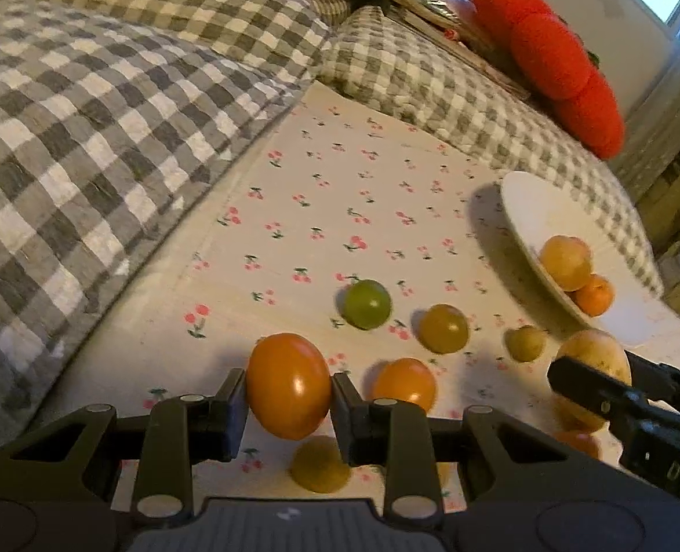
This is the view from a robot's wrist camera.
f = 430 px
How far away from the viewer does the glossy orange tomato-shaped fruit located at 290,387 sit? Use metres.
0.132

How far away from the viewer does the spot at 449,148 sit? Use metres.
0.455

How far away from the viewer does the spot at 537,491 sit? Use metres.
0.062

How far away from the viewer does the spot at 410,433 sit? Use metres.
0.088

